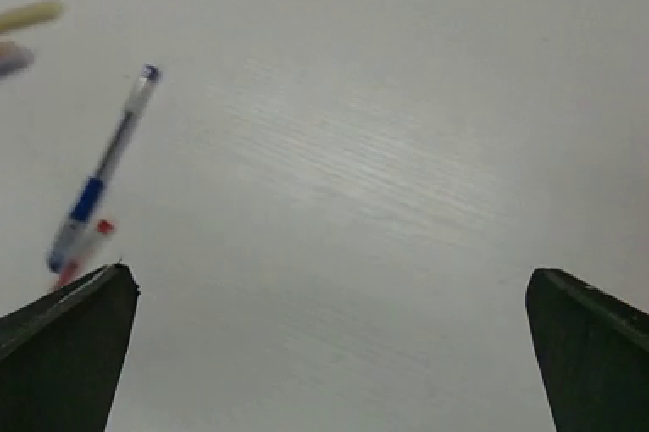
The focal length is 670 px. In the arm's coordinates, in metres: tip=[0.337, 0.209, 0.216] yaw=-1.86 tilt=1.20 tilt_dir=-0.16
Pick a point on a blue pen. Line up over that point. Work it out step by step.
Blue pen: pixel (73, 226)
Spot straight below the gripper: (470, 355)
Offset right in the picture ≈ -0.244 m
Offset up in the picture ≈ 0.086 m
Picture right, in the arm's axes = (cos(yaw), sin(yaw)) = (cos(-1.86), sin(-1.86)) = (-0.285, -0.958)
Picture up, in the arm's axes = (-sin(yaw), cos(yaw)) = (0.958, -0.285)
Move = offset right * picture right + offset up * picture up = -0.244 * (-0.285, -0.958) + 0.086 * (0.958, -0.285) = (0.152, 0.209) m
Target = tip + move = (0.337, 0.209) + (0.152, 0.209) = (0.489, 0.418) m
Distance to move = sqrt(0.152^2 + 0.209^2) = 0.258 m
Lined up already (within 0.02 m)? 0.258 >= 0.02, so no
